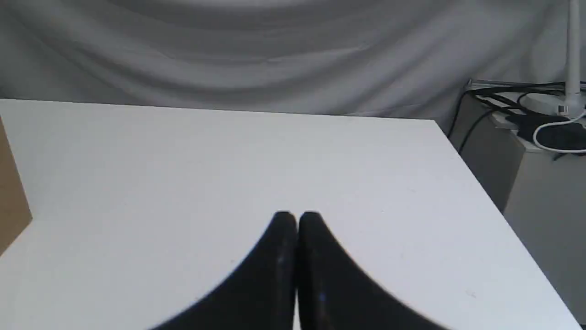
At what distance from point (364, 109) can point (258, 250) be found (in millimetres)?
1208

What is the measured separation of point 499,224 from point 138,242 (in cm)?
39.7

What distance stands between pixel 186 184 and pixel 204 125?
17.0 cm

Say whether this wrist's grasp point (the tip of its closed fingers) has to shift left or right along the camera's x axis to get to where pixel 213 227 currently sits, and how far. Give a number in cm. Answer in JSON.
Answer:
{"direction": "left", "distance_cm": 8.9}

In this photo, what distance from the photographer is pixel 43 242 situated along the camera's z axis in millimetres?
413

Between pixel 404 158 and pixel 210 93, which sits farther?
pixel 210 93

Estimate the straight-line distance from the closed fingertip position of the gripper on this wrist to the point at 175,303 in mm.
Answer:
281

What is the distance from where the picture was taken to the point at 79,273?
380mm

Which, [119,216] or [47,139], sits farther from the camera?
[47,139]

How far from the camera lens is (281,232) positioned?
100 millimetres

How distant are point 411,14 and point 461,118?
355 millimetres

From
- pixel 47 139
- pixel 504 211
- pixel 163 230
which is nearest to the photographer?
pixel 163 230

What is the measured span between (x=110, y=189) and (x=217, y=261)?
17.9 centimetres

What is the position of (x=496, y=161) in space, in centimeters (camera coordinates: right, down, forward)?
(51.4, 5.2, 107.8)

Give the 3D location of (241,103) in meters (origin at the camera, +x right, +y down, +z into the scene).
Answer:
(-0.181, -0.125, 1.358)

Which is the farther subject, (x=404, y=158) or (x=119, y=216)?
(x=404, y=158)

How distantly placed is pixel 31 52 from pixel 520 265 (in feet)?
4.453

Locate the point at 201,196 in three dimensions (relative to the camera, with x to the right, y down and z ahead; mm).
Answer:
(-113, 65, 492)

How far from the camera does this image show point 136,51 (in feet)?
4.100

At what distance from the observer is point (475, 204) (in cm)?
51.4

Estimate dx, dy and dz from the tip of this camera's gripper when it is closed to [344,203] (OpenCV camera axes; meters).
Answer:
(0.058, 0.045, 0.379)

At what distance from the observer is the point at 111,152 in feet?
1.866

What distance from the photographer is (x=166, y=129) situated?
637 millimetres

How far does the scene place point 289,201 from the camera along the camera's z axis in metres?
0.494

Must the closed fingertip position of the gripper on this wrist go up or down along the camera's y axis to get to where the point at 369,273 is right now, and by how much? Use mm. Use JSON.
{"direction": "down", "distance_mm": 98}

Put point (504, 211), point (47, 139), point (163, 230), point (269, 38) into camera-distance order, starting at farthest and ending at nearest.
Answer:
1. point (269, 38)
2. point (504, 211)
3. point (47, 139)
4. point (163, 230)

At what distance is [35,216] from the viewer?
445 millimetres
